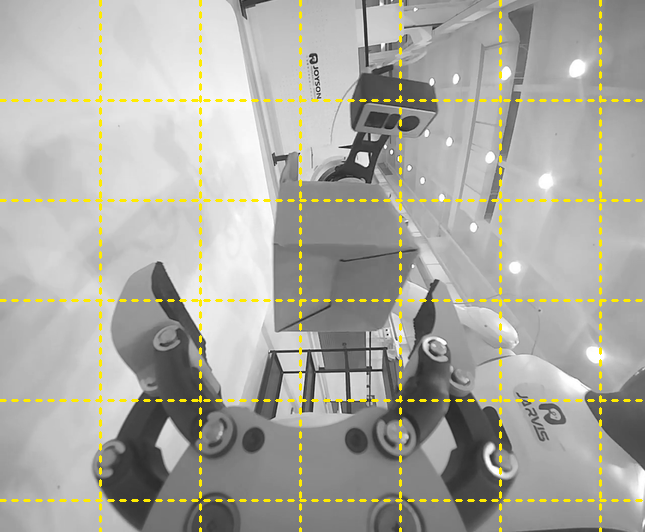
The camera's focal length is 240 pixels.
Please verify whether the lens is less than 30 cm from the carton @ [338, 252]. Yes.
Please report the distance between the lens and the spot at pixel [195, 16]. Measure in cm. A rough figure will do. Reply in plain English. I'd say 30 cm.
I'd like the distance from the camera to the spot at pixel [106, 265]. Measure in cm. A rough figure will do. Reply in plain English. 18 cm from the camera.
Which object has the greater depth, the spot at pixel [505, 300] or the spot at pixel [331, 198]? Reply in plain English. Farther: the spot at pixel [505, 300]
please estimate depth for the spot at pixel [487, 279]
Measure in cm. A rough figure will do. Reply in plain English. Close to 467 cm.
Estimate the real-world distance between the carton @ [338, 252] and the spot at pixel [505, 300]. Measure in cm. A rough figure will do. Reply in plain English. Straight line: 548 cm.
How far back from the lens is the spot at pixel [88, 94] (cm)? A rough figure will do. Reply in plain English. About 16 cm from the camera.
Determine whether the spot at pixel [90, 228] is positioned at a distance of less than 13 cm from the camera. No.
